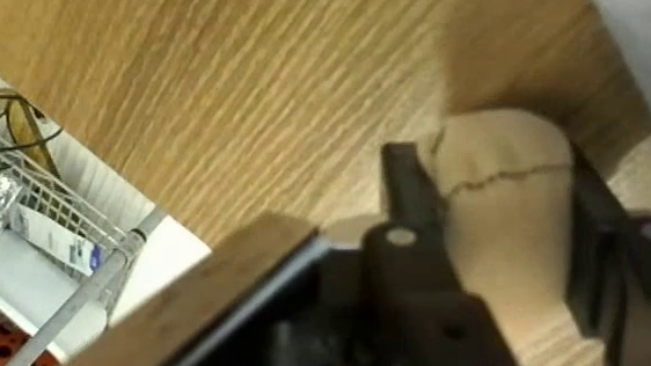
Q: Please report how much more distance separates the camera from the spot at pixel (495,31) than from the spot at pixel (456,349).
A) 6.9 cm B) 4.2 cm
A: A
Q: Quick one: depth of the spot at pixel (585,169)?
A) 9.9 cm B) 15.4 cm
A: B
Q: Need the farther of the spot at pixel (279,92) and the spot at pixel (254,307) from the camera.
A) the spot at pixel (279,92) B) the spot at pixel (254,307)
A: A
